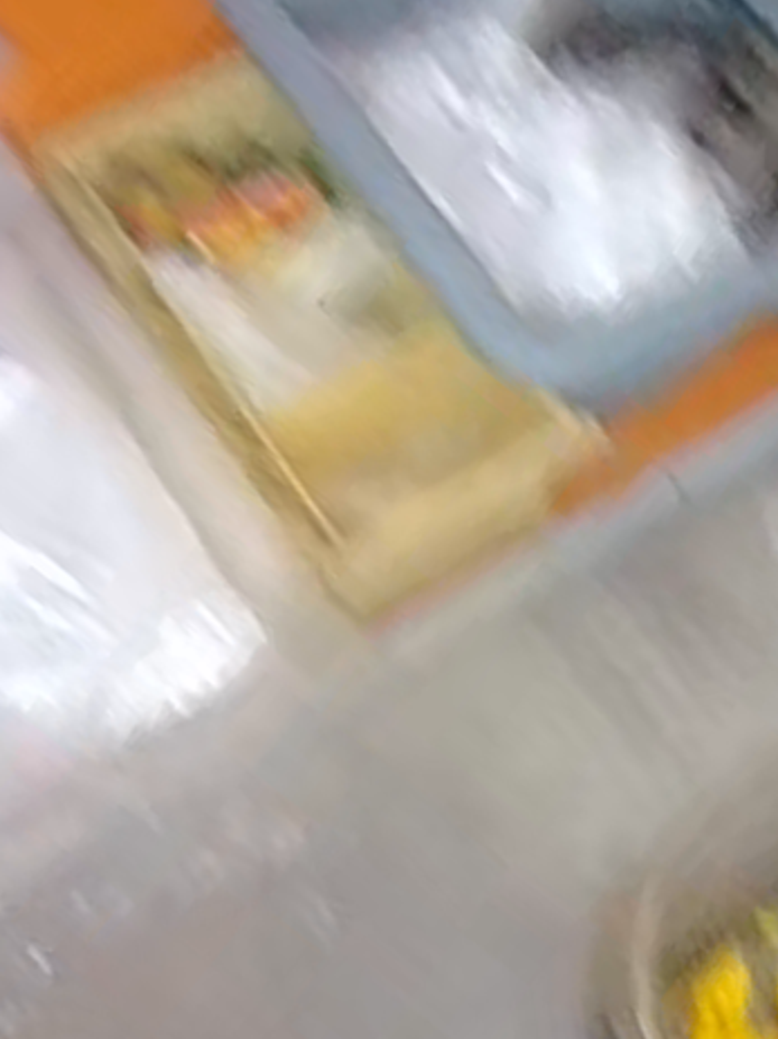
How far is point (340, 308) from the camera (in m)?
0.638
